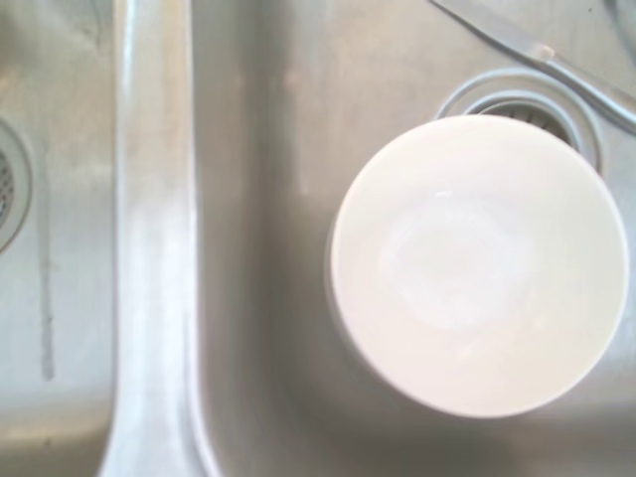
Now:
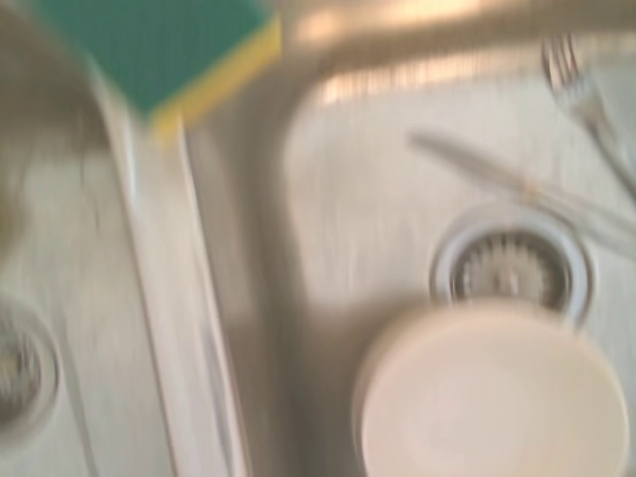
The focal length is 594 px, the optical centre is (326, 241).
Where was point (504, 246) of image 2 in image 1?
[510, 116]
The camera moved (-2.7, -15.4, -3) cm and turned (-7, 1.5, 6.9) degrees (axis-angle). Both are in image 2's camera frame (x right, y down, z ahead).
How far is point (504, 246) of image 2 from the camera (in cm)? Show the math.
Match in image 1: (510, 116)
Lens distortion: small
Without the rotation = (510, 116) rotated by (7, -1.5, -6.9) degrees = (478, 18)
Parallax in y = 18 − 246 = -228 px
Pixels from centre = 18 − 241 = -223 px
Depth = (focal length × move down − pixels from centre × move ahead) ÷ parallax = (594 × (-15.4) − (-223) × (-3)) ÷ (-228) = (-9147.6 − 669) ÷ (-228) = -9816.6 ÷ (-228) = 43.1 cm
